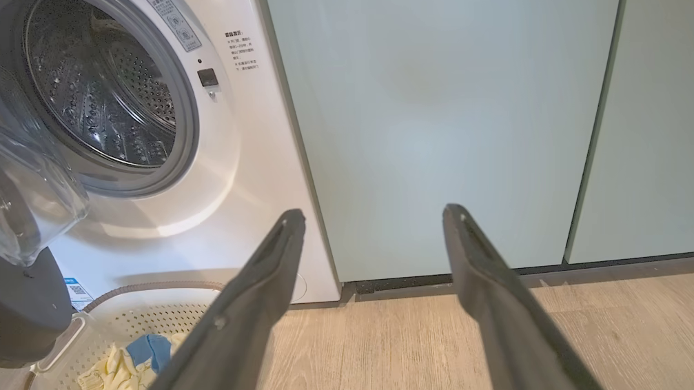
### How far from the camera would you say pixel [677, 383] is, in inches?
18.7 inches.

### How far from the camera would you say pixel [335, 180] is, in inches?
20.8 inches.

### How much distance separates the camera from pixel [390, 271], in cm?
63.7 centimetres.

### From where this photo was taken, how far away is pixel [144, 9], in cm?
42.3 centimetres.

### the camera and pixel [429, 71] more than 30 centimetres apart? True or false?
True.

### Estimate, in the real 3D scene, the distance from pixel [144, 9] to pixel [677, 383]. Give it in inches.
36.5 inches.

